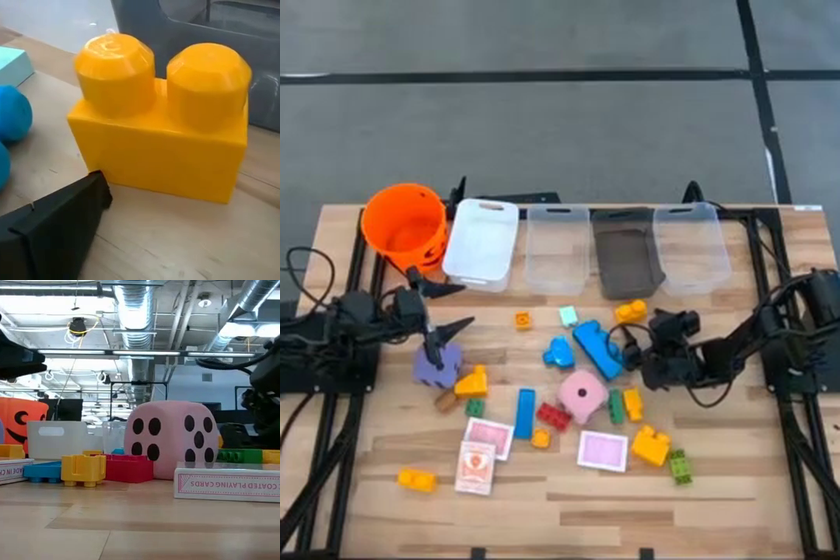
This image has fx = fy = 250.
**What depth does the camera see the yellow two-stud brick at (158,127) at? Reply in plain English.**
8.4 cm from the camera.

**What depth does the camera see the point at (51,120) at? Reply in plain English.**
15.2 cm from the camera.

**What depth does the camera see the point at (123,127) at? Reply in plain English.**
8.6 cm from the camera.

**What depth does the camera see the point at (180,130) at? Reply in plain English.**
8.2 cm from the camera.

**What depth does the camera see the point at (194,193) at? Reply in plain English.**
10.3 cm from the camera.

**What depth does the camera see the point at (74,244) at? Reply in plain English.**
8.5 cm from the camera.

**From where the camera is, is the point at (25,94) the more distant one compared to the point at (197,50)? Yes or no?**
Yes

